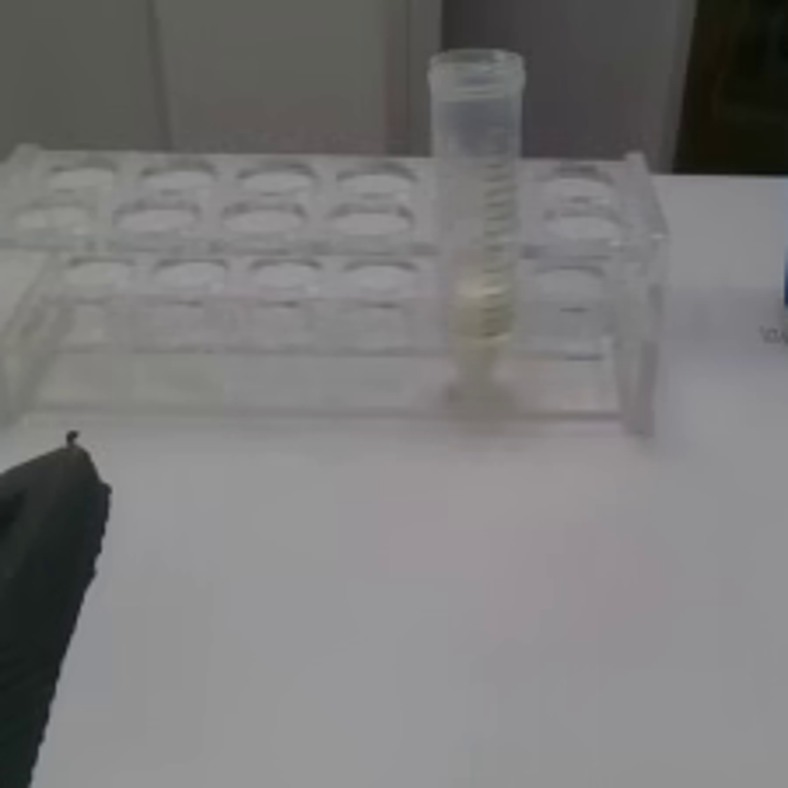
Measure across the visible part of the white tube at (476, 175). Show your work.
Actual size ≈ 12.1 cm
Edge pixels: (476, 50), (476, 404)
Size in the image = 404 - 50 = 354 px
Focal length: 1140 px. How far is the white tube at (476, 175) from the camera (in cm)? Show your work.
Depth = focal length · actual size / size in the image = 1140 · 12.1 / 354 = 39.0 cm
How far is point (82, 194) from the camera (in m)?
0.42
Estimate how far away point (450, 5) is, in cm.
119.5
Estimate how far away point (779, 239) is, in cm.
54.3
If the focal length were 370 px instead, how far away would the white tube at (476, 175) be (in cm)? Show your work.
Depth = focal length · actual size / size in the image = 370 · 12.1 / 354 = 12.6 cm
